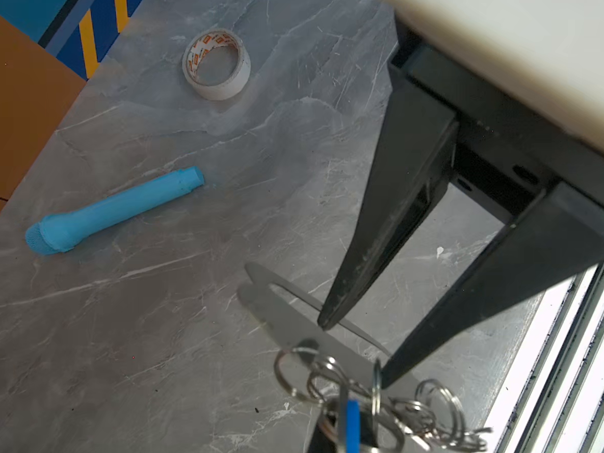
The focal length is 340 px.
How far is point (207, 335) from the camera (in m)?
0.43
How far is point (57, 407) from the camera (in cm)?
43.9
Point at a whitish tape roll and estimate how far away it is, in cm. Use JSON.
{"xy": [218, 38], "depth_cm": 49.9}
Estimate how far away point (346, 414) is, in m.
0.08
